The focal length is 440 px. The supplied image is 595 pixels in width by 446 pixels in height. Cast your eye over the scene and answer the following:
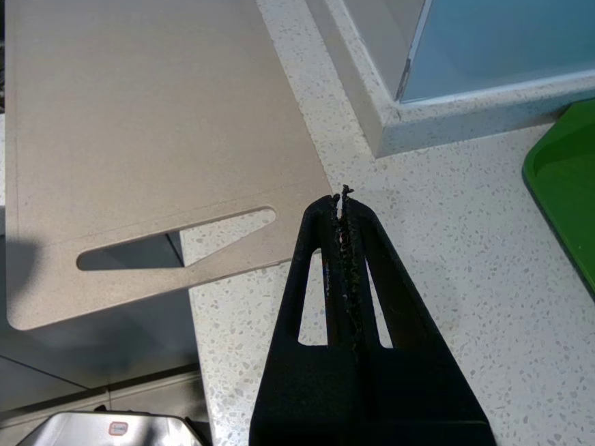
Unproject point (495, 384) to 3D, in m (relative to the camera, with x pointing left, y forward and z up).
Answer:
(-0.130, 0.283, -0.106)

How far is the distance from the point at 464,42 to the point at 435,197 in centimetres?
11.6

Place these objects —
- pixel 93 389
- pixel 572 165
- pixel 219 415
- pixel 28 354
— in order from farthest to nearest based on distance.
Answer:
pixel 93 389
pixel 28 354
pixel 572 165
pixel 219 415

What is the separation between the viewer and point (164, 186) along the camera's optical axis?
0.35 meters

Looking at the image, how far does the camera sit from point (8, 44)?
17.32 inches

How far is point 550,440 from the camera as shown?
268 mm

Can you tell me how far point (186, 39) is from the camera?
43.5 cm

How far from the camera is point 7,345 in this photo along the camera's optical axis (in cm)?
64.2

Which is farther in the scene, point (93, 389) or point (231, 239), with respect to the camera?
point (93, 389)

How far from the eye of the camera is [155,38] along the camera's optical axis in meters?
0.43

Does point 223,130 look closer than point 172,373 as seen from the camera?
Yes

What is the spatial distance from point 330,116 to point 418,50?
4.34 inches

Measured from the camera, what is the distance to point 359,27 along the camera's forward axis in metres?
0.36

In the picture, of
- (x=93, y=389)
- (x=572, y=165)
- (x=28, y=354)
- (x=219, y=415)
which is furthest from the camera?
(x=93, y=389)

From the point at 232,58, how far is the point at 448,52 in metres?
0.21

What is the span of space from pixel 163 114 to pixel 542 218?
33.0 centimetres

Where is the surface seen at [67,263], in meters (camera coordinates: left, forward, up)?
(0.168, 0.319, -0.030)

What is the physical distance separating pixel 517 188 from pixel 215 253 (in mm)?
250

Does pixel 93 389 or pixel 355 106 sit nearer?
pixel 355 106

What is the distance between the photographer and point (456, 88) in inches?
13.48

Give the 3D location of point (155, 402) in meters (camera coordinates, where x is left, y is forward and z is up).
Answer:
(0.375, 1.149, -0.476)

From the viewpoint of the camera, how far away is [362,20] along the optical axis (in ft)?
1.17

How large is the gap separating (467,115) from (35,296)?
354mm
